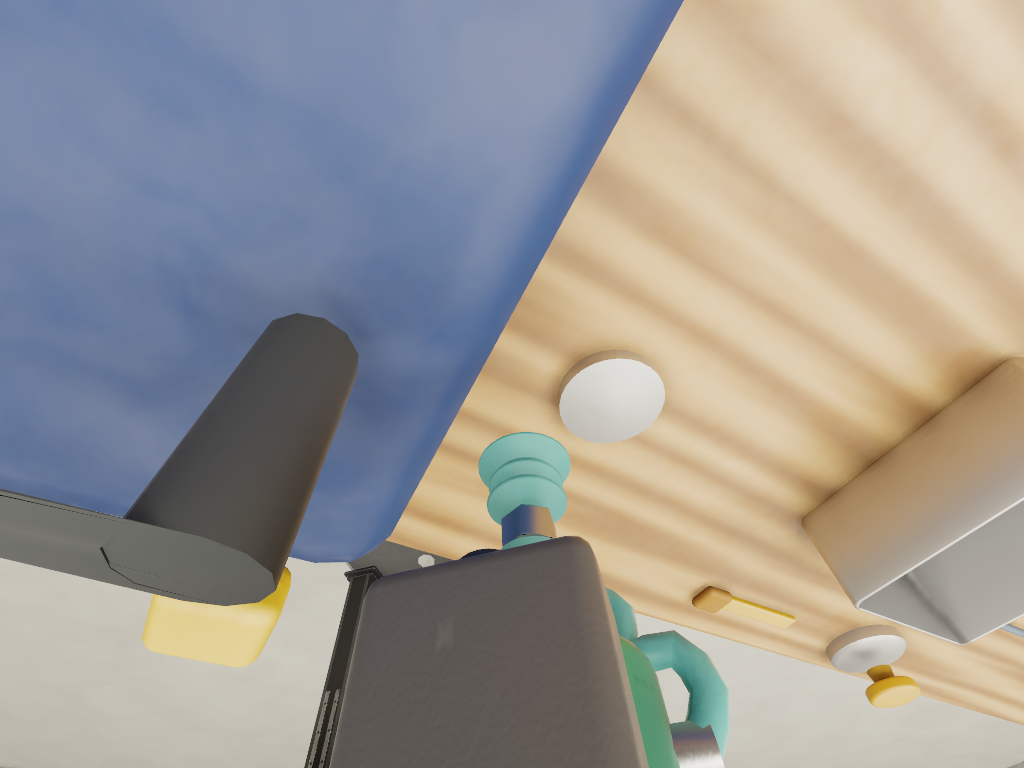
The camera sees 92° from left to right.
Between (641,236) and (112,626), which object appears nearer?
(641,236)

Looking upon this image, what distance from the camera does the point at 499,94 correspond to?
10.9cm

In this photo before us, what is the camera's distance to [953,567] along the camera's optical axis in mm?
486

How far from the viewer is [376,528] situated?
198 millimetres

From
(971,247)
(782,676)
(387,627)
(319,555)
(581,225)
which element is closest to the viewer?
(387,627)

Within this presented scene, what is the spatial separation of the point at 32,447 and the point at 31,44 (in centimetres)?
12.1

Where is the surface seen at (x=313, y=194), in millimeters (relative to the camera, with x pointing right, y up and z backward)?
(-48, 46, -119)

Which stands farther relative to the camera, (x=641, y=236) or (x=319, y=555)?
(x=641, y=236)

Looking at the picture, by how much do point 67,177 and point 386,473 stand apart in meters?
0.117

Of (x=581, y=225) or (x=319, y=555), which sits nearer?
(x=319, y=555)

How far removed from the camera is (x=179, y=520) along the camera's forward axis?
0.228ft

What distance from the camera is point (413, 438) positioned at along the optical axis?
169mm

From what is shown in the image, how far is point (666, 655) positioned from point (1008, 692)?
41.53 inches

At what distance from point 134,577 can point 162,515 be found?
0.013 m

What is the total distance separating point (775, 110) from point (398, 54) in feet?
0.841

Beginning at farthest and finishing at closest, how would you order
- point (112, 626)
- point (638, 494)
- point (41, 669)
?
1. point (41, 669)
2. point (112, 626)
3. point (638, 494)

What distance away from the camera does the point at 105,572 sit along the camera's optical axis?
0.072 metres

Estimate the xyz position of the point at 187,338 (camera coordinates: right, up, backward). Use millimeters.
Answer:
(-92, 13, -139)

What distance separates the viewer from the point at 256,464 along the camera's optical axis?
8.1 cm

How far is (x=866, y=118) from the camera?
280mm

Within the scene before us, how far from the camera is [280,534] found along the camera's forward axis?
7.8 centimetres

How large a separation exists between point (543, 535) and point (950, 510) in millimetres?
425

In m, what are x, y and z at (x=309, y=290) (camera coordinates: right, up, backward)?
(-0.055, 0.025, -0.133)
